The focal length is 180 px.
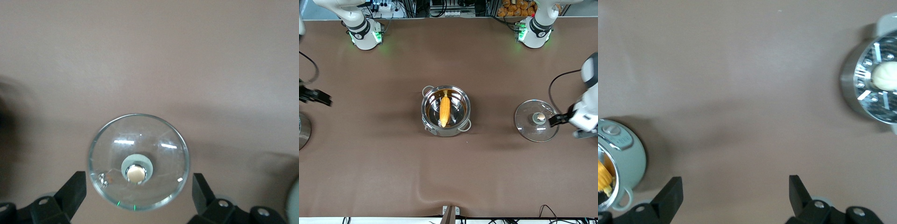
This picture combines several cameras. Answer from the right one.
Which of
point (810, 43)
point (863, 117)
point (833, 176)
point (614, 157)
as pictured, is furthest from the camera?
point (833, 176)

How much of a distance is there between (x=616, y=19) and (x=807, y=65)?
1.813 ft

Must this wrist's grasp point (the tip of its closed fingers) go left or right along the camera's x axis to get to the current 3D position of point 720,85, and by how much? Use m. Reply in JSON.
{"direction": "left", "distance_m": 0.073}

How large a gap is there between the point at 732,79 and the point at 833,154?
385 mm

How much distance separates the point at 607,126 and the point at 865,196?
31.17 inches

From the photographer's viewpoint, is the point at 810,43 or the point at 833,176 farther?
the point at 833,176

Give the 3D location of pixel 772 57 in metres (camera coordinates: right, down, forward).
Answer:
(0.067, -0.157, 0.511)

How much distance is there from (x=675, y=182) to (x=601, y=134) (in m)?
0.43

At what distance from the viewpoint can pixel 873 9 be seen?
481mm

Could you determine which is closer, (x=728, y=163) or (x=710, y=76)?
(x=710, y=76)

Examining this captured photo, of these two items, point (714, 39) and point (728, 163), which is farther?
point (728, 163)

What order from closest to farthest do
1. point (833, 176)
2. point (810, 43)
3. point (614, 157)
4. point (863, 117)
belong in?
point (614, 157)
point (810, 43)
point (863, 117)
point (833, 176)

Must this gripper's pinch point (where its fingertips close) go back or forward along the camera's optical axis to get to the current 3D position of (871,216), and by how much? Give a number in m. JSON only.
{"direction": "back", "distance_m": 0.071}

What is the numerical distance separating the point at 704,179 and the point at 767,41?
1.538ft

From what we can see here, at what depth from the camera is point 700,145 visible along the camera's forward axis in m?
0.56

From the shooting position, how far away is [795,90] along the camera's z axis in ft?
1.73

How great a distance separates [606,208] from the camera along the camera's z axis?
456 millimetres

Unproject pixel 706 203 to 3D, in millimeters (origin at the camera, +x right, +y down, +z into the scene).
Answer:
(-142, 303, 600)

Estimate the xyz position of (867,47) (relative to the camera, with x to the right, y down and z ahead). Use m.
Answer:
(0.292, -0.160, 0.440)

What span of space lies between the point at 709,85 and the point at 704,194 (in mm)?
355

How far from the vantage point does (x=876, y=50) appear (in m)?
0.50

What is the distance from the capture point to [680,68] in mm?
523

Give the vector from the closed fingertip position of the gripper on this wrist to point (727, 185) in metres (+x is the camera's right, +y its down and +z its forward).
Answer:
(-0.058, 0.177, 0.422)

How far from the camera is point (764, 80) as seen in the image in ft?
1.71

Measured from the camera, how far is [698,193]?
1.947 feet

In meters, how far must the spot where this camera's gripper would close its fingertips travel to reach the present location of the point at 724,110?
0.39

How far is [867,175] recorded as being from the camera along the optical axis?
56.7 centimetres
